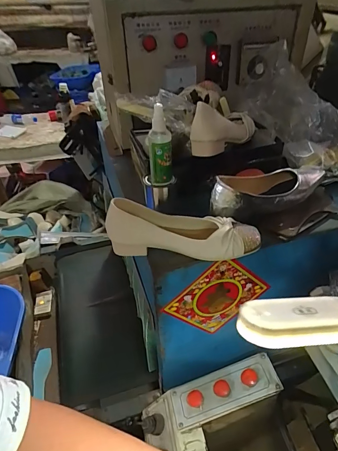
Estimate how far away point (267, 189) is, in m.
0.573
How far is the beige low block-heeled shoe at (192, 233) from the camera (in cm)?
52.6
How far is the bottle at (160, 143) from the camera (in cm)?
54.7
